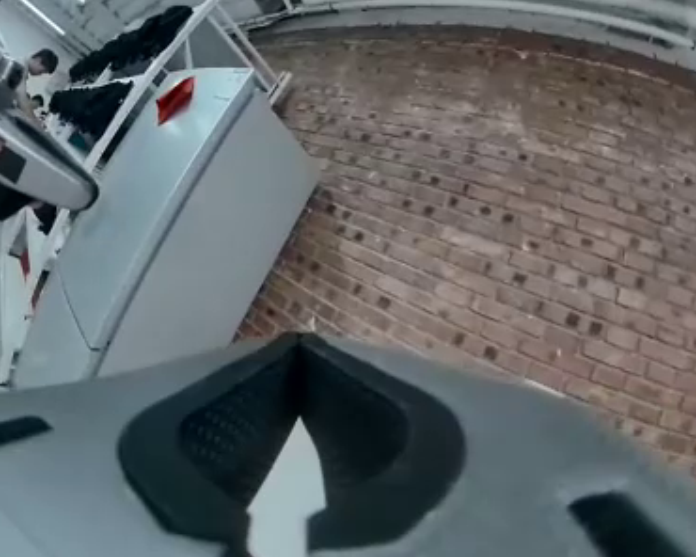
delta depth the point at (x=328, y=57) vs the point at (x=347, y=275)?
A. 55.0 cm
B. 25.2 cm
B.
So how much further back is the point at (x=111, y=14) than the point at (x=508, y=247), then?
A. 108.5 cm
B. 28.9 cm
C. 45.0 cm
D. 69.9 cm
A.
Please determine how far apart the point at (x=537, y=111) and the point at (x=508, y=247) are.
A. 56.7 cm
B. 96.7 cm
A.
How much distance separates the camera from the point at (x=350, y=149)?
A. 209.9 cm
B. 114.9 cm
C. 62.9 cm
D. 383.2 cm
B.
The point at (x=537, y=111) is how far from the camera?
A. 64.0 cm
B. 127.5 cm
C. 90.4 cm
C.
